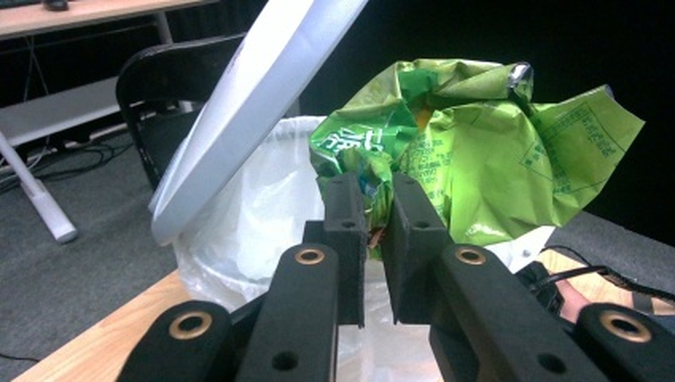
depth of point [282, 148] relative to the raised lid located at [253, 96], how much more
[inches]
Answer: 8.0 inches
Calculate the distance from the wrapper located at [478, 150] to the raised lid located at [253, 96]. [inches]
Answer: 3.2 inches
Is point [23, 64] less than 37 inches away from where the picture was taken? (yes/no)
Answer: no
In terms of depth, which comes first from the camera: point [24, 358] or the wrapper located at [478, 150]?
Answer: the wrapper located at [478, 150]
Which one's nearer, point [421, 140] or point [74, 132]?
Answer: point [421, 140]
